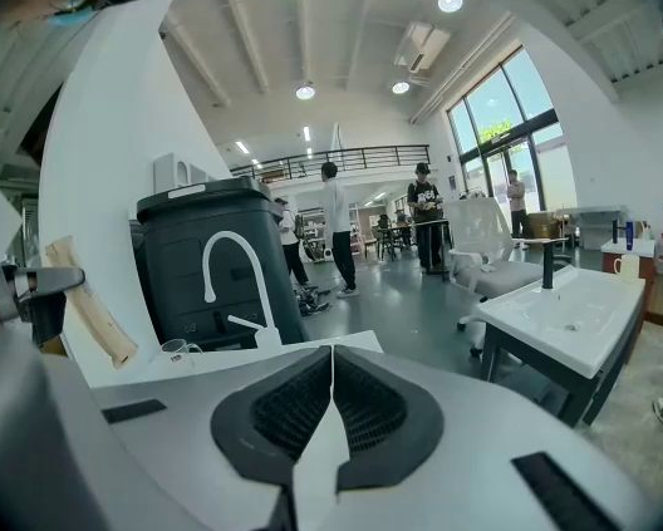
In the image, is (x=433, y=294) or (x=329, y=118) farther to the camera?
(x=329, y=118)

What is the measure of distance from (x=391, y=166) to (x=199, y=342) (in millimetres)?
6059

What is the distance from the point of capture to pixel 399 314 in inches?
65.44

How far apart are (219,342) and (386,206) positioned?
5623mm

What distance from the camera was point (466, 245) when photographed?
102.8 cm

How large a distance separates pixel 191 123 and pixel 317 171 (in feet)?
12.454

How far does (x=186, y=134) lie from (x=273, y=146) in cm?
373.4

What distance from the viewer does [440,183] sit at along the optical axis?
5.275 metres

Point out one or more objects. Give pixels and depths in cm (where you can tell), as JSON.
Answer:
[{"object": "small clear cup", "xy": [178, 345]}, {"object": "white curved faucet", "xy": [264, 295], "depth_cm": 39.4}, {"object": "dark bin", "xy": [209, 226], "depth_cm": 57.7}]

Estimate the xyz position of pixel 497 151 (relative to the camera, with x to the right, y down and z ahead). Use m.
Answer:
(4.017, -2.696, 3.225)

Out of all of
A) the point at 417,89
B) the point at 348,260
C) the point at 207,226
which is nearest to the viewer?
the point at 207,226

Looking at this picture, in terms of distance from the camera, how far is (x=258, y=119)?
439.0cm

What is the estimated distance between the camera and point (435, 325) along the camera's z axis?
1327 millimetres

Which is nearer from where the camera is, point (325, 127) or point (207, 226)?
point (207, 226)

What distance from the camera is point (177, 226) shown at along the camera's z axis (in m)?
0.543

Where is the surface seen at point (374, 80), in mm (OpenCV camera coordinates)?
(1227, -5195, 3945)

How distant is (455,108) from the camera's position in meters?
3.854

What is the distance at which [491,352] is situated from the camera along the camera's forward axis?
0.505m
